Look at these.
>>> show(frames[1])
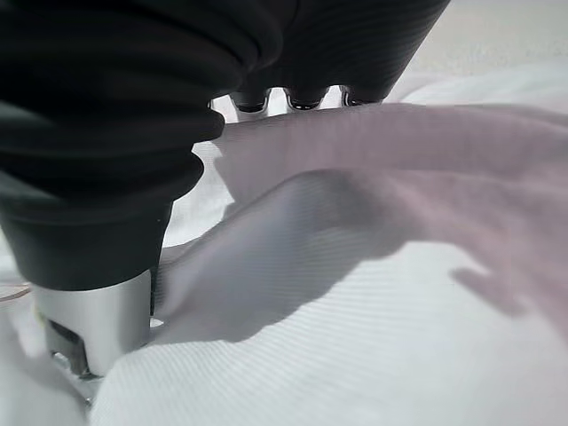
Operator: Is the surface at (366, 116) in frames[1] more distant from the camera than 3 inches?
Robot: Yes.
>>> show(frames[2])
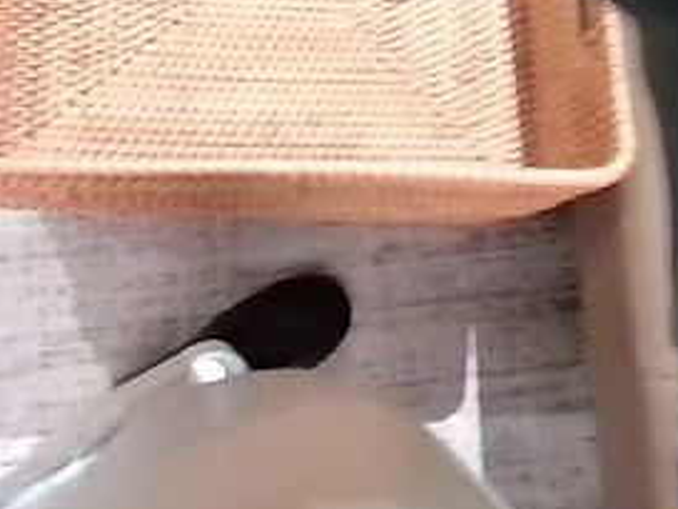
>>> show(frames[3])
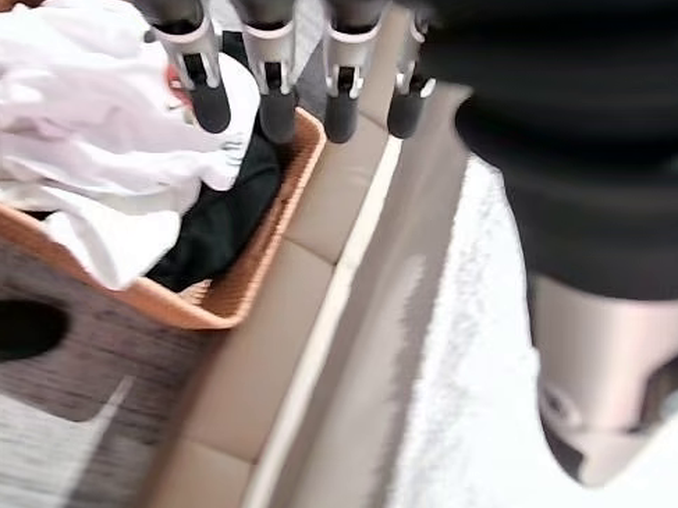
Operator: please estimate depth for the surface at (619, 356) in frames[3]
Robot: Looks like 3.8 inches.
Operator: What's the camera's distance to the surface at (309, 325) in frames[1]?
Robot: I'd say 3.5 inches.
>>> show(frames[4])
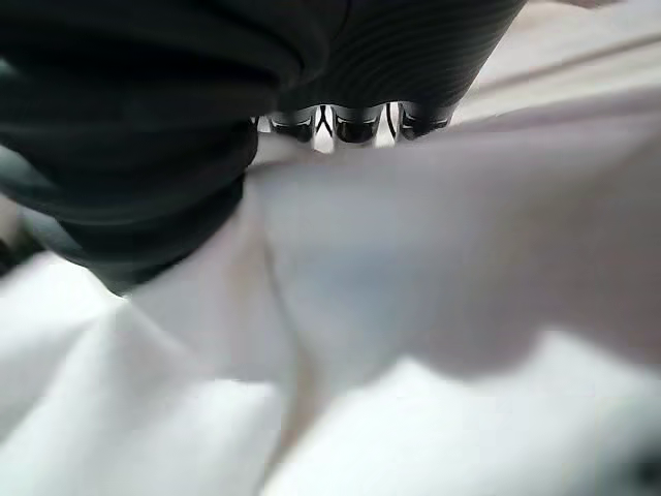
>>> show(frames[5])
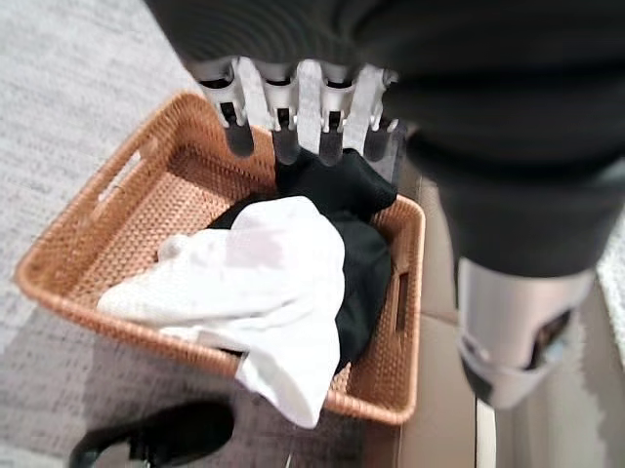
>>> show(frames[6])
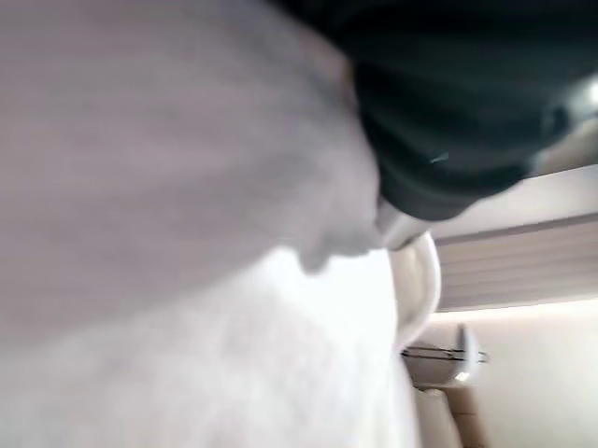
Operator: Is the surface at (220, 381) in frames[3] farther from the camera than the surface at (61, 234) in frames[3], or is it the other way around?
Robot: The surface at (220, 381) in frames[3] is farther.
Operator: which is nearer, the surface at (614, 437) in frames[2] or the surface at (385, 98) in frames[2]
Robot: The surface at (614, 437) in frames[2] is nearer the lens.
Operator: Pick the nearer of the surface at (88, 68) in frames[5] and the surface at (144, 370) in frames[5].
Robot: Should be the surface at (144, 370) in frames[5].
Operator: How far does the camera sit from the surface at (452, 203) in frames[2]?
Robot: Somewhere near 18.9 inches.
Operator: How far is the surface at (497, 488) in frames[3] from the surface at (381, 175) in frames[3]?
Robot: Best guess: 15.0 inches.
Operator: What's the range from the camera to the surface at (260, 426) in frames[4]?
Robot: The surface at (260, 426) in frames[4] sits about 2.7 inches away.
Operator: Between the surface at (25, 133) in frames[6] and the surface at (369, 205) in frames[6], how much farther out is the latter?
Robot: Roughly 1.0 inches.
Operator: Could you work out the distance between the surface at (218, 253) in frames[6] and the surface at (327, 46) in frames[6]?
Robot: 2.7 inches
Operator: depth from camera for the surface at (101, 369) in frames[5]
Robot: It's about 18.1 inches away.
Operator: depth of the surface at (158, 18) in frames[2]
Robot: 22.3 inches, roughly.
